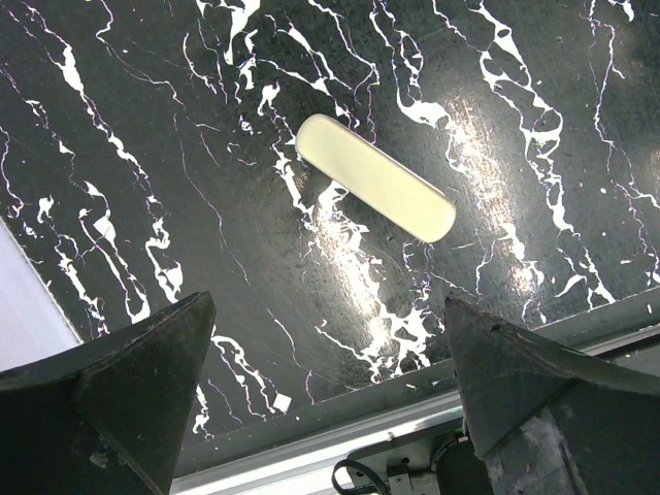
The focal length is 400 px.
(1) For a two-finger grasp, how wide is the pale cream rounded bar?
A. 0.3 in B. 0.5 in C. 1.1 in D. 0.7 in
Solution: C
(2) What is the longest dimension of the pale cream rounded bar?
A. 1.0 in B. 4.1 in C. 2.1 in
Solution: B
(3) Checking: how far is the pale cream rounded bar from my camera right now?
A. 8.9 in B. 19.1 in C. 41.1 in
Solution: A
